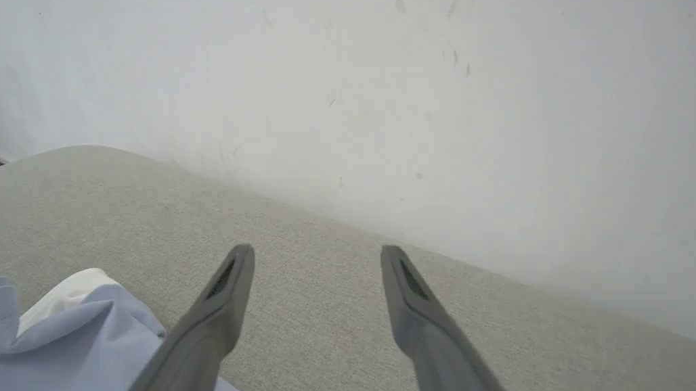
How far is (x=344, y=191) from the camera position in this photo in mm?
586

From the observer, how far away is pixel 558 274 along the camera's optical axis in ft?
1.644

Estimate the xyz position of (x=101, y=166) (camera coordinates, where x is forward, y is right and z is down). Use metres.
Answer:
(0.460, -0.364, -0.044)

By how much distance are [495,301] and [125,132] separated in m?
0.835

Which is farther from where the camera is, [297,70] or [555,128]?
[297,70]

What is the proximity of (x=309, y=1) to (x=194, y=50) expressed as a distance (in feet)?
0.804

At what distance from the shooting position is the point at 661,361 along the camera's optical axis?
313 mm

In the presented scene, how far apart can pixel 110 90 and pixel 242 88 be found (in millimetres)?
390

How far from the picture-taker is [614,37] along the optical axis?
1.241 ft

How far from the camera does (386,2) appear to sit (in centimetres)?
44.4

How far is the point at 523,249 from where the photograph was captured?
1.663 feet

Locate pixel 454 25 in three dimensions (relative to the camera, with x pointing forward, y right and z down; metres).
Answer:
(0.428, 0.129, -0.208)

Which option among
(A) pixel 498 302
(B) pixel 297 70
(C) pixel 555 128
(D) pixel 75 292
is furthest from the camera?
(B) pixel 297 70

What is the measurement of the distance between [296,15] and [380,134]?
0.213 meters

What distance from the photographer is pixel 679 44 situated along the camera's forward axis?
36.0 cm

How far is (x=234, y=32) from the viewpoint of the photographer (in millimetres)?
539

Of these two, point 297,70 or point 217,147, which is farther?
point 217,147

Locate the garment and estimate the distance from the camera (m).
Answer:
(23, 375), 0.194 m
